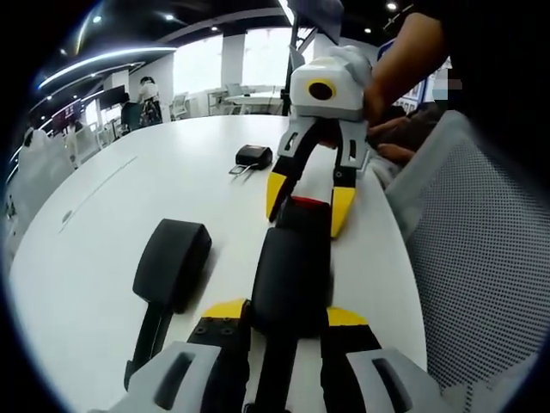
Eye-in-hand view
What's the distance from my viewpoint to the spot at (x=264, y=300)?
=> In this image, the depth of the spot at (x=264, y=300) is roughly 0.100 m.
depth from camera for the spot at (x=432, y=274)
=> Along the camera's viewing axis, the spot at (x=432, y=274) is 0.144 m out.
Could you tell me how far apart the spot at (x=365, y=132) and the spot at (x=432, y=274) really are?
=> In the real scene, the spot at (x=365, y=132) and the spot at (x=432, y=274) are separated by 0.175 m, point to point.
